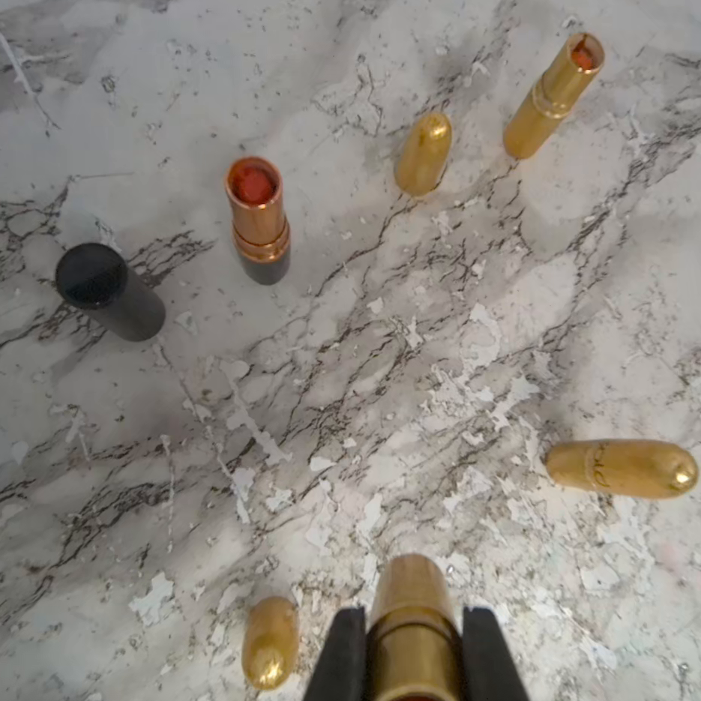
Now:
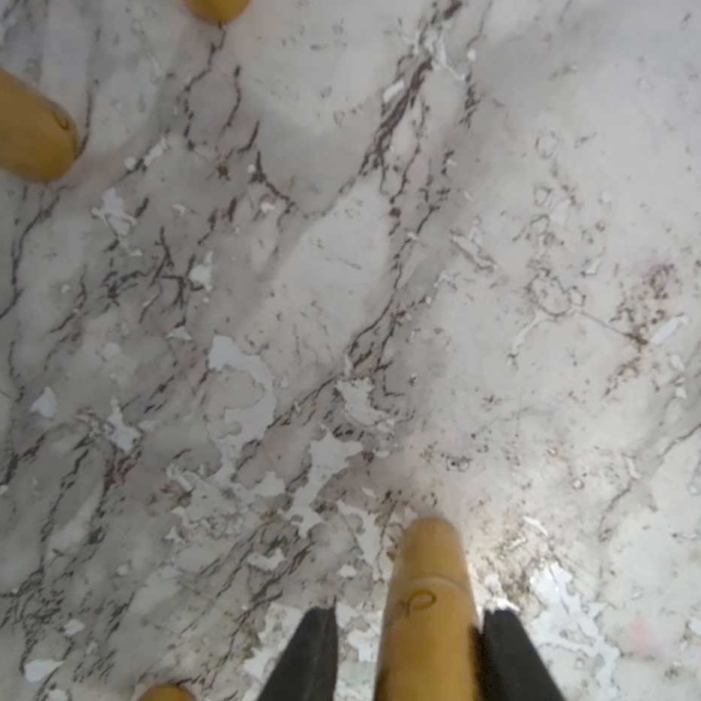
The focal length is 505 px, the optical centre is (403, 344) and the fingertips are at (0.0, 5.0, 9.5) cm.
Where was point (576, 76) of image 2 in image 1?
[672, 245]
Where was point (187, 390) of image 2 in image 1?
[454, 326]
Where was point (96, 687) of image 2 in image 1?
[351, 486]
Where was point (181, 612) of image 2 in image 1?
[416, 454]
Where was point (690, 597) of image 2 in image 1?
[695, 538]
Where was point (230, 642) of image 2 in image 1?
[439, 483]
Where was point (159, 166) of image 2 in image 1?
[471, 209]
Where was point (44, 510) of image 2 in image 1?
[355, 365]
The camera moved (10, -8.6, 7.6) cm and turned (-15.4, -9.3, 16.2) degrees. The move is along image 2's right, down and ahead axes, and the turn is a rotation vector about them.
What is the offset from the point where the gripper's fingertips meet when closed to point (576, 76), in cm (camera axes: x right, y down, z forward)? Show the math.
Same point in image 1: (672, 245)
Lens distortion: small
Corrected for the turn = (672, 245) rotated by (15.4, 9.3, -16.2) degrees = (760, -34)
Shift in x = 760 - 576 = 184 px
Pixels from centre = 760 - 403 = 357 px
Depth = (focal length * move right - pixels from centre * move ahead) / shift = (505 * 10 - 357 * 7.6) / 184 = (5050 - 2713.2) / 184 = 2336.8 / 184 = 12.7 cm
Right of the camera ≈ 4.4 cm
Down from the camera ≈ -6.3 cm
From the fingertips = (right, down, depth) - fingertips = (4.4, -6.3, 12.7) - (0.0, 5.0, 9.5) = (4.4, -11.3, 3.2) cm
Between the fingers? no
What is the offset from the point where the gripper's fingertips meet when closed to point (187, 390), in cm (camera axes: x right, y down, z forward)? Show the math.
Same point in image 1: (454, 326)
Lens distortion: small
Corrected for the turn = (454, 326) rotated by (15.4, 9.3, -16.2) degrees = (515, 157)
Shift in x = 515 - 187 = 328 px
Pixels from centre = 515 - 403 = 112 px
Depth = (focal length * move right - pixels from centre * move ahead) / shift = (505 * 10 - 112 * 7.6) / 328 = (5050 - 851.2) / 328 = 4198.8 / 328 = 12.8 cm
Right of the camera = (x - centre x) * depth / focal length = (187 - 403) * 12.8 / 505 = -5.5 cm
Down from the camera = (y - centre y) * depth / focal length = (390 - 344) * 12.8 / 505 = 1.2 cm
From the fingertips = (right, down, depth) - fingertips = (-5.5, 1.2, 12.8) - (0.0, 5.0, 9.5) = (-5.5, -3.8, 3.3) cm
Between the fingers? no
